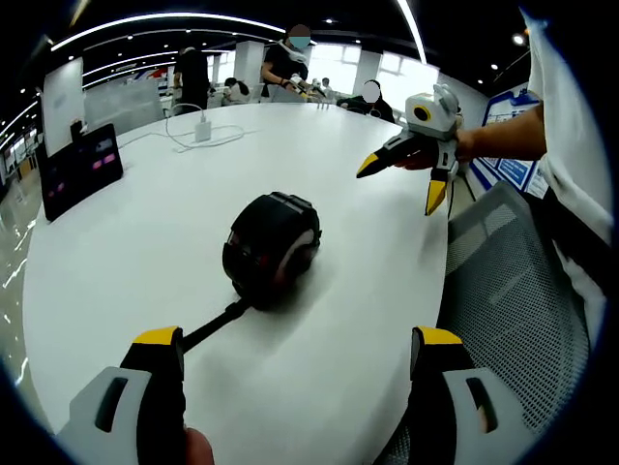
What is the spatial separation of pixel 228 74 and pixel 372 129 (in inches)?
233.36

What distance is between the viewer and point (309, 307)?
7.05 inches

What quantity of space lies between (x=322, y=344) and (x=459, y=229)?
0.362 m

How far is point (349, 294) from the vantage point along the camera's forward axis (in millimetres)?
196

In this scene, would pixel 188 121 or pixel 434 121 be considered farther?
pixel 188 121

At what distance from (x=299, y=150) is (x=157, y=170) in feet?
1.105

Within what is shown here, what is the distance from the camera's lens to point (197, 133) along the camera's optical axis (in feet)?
1.431

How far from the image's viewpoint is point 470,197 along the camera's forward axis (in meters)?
2.566

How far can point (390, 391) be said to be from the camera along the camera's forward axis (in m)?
0.124

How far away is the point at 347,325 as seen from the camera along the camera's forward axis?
6.66 inches

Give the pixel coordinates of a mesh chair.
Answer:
(503, 281)

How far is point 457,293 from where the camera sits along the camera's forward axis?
9.40 inches

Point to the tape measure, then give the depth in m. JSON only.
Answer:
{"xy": [271, 247], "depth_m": 0.130}

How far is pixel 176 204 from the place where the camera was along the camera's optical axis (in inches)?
10.09

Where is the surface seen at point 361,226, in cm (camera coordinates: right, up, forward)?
(8.1, 1.4, 28.1)

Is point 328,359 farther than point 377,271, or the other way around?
point 377,271

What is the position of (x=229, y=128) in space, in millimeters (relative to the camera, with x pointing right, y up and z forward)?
(-248, 358, 582)

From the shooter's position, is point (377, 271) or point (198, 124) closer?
point (377, 271)

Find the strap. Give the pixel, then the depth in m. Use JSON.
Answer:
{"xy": [213, 326], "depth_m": 0.146}

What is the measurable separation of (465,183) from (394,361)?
14.369 feet
